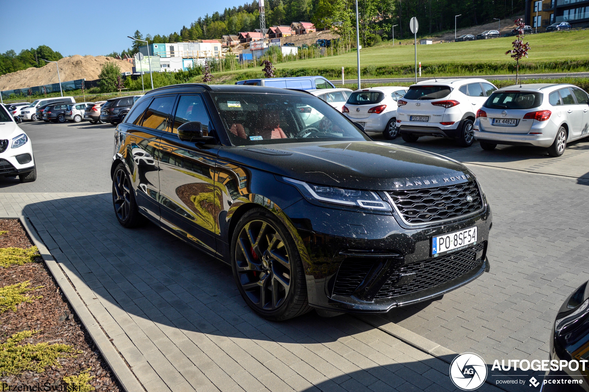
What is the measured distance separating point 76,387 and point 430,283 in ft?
8.03

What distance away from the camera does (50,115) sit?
1448 inches

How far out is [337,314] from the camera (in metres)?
3.19

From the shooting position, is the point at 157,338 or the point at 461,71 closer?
the point at 157,338

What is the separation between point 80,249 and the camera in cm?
547

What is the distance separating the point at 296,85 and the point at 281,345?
1763 cm

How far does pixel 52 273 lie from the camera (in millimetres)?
4703

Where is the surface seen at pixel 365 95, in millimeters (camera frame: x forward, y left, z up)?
(15281, -2366, 3364)

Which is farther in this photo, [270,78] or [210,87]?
[270,78]

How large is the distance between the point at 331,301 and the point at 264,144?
1.60m

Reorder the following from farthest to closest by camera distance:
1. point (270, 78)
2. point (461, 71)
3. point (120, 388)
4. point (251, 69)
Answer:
point (251, 69), point (461, 71), point (270, 78), point (120, 388)

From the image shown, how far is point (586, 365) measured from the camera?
1558 mm

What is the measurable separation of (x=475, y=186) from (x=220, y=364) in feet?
7.70

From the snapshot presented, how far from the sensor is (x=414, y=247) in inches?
121

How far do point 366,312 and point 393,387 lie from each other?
48cm

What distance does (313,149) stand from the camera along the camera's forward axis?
12.6ft

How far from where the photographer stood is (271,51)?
256 ft

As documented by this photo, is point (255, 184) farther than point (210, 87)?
No

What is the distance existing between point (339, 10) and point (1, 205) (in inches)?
2783

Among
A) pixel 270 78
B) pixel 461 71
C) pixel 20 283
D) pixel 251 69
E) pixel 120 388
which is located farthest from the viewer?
pixel 251 69

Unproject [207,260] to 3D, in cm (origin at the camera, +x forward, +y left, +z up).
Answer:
(506, 96, -72)

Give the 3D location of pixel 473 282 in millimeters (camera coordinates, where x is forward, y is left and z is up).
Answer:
(4387, -1719, -834)

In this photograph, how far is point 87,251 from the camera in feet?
17.7
